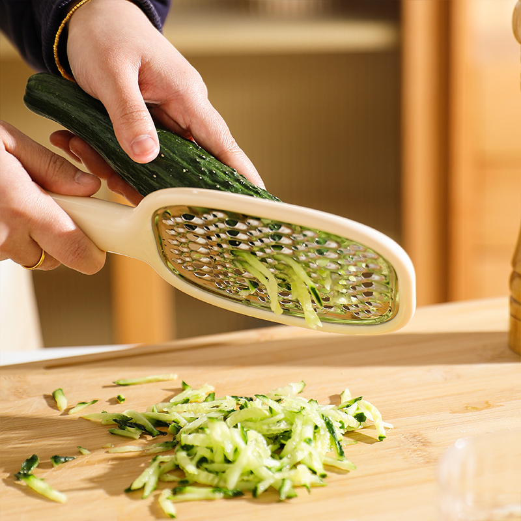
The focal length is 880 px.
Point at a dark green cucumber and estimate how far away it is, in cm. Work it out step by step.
Pixel: (105, 142)
Endpoints: (25, 90), (277, 199)
Size in the image = sqrt((277 - 25)^2 + (199 - 90)^2) = 275 px
Physical size ≈ 17.3 cm
Distance = focal length * physical size / size in the image = 880 * 17.3 / 275 = 55.4 cm
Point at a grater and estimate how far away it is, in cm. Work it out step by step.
Pixel: (258, 256)
Endpoints: (53, 196), (415, 295)
Size in the image = sqrt((415 - 53)^2 + (295 - 196)^2) = 375 px
Physical size ≈ 21.9 cm
Distance = focal length * physical size / size in the image = 880 * 21.9 / 375 = 51.4 cm
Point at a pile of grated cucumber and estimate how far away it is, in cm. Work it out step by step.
Pixel: (237, 441)
Endpoints: (26, 462), (391, 426)
Size in the image = sqrt((391 - 26)^2 + (462 - 426)^2) = 367 px
Physical size ≈ 21.2 cm
Distance = focal length * physical size / size in the image = 880 * 21.2 / 367 = 50.8 cm
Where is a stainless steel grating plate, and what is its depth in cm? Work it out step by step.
Pixel: (271, 242)
Endpoints: (154, 230), (396, 295)
Size in the image = sqrt((396 - 154)^2 + (295 - 230)^2) = 251 px
Physical size ≈ 14.6 cm
Distance = focal length * physical size / size in the image = 880 * 14.6 / 251 = 51.2 cm
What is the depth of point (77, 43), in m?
0.596
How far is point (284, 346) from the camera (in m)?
0.672
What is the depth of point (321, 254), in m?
0.496
